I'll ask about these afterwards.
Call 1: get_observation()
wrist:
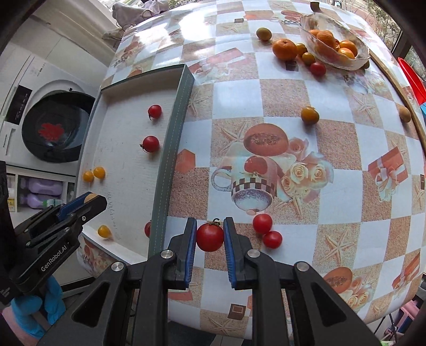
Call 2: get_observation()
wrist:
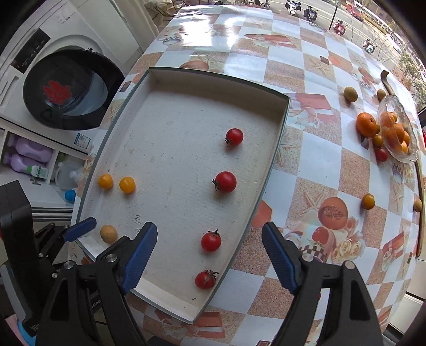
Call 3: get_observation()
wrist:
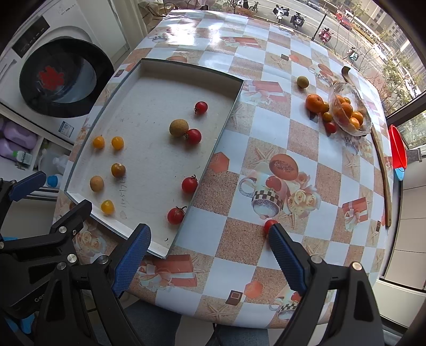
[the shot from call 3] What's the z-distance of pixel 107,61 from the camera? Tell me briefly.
I'd estimate 37.4 centimeters.
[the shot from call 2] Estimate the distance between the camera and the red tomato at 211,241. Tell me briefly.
16.3 centimeters, roughly.
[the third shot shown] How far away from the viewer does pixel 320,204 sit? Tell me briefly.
It's about 22.7 centimeters away.
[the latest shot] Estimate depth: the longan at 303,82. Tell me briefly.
Looks like 24.6 centimeters.
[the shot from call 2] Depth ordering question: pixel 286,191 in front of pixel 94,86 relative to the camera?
yes
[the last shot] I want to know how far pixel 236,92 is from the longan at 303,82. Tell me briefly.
About 15.2 centimeters apart.
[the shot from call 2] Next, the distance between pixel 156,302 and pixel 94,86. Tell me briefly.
93.7 centimeters or so.
